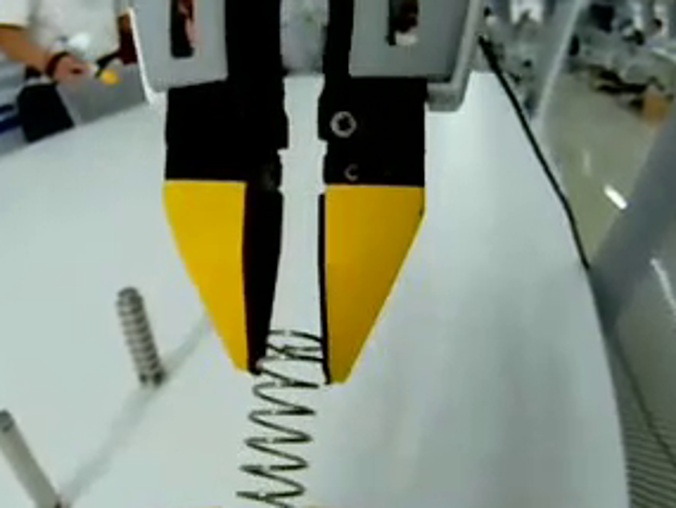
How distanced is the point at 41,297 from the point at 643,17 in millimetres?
5660

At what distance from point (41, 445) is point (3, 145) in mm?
2377

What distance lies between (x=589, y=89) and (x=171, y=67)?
18.212 ft

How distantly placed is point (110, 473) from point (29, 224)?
44.4cm

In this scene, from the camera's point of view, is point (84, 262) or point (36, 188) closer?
point (84, 262)

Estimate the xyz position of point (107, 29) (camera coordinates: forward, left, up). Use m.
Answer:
(1.332, 0.683, 0.711)

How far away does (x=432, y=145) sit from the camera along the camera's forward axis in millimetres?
677

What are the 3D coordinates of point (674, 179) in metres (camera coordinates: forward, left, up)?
(0.281, -0.229, 0.051)

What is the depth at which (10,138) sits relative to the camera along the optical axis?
2026 millimetres

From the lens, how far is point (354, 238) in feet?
0.326

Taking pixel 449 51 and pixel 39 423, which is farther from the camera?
pixel 39 423

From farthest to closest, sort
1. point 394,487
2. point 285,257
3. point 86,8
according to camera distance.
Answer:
point 86,8
point 285,257
point 394,487

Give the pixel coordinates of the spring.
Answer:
(273, 442)

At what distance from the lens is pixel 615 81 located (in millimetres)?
4356

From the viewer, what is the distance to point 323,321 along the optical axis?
10.6cm

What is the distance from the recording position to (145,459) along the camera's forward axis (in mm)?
208

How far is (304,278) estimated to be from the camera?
1.184 ft

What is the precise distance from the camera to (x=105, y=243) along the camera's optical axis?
448mm
